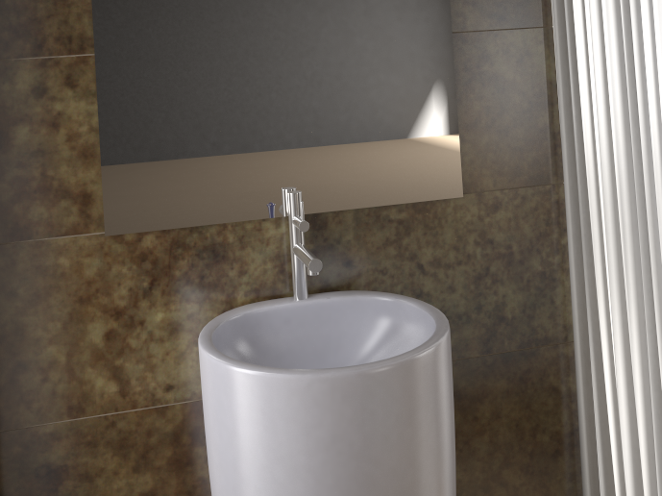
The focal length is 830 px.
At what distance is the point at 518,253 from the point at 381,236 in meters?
0.32

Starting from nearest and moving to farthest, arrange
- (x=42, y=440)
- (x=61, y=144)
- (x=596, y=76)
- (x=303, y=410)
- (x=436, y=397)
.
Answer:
1. (x=303, y=410)
2. (x=436, y=397)
3. (x=61, y=144)
4. (x=42, y=440)
5. (x=596, y=76)

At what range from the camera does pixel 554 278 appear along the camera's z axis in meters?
1.97

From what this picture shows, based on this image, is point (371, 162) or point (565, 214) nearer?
point (371, 162)

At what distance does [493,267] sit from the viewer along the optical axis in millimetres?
1930

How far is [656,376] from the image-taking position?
2.03m

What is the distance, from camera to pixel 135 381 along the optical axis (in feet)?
5.82

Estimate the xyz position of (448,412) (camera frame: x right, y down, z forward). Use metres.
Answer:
(0.20, 0.27, 1.55)

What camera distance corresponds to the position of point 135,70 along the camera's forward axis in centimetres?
163

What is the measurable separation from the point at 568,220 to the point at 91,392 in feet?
3.52

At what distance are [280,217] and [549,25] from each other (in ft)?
2.46

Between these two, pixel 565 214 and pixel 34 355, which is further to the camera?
pixel 565 214

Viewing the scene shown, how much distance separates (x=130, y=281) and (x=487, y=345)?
797mm

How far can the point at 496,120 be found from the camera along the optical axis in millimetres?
1863

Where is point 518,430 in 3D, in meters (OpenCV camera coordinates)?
(0.41, 0.39, 2.02)

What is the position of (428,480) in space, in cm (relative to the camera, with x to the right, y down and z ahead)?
(16, 37, 151)

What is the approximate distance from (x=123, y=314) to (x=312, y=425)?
0.52m

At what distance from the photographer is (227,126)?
1.70m

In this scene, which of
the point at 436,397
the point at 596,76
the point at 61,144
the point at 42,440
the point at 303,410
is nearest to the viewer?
the point at 303,410

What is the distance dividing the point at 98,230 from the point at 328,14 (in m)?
0.64

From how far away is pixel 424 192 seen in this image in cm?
184

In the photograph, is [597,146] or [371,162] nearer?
[371,162]

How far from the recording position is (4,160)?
161 centimetres
